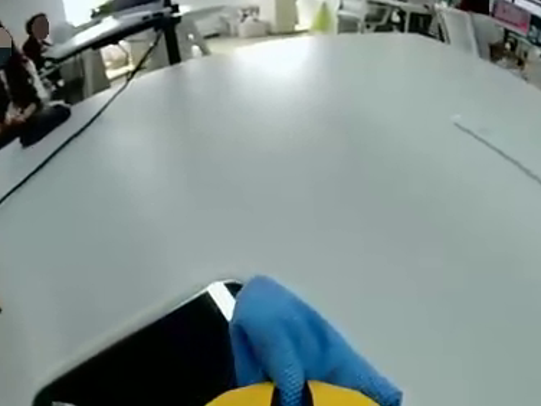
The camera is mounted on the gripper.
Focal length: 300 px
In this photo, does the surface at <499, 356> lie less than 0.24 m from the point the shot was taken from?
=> yes
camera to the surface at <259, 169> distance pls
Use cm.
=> ~25.1 cm
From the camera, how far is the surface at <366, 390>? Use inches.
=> ~3.8 in
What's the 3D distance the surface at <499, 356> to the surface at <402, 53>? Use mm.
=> ~625 mm
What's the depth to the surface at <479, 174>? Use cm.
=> ~24.3 cm
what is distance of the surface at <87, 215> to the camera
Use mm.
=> ~225 mm
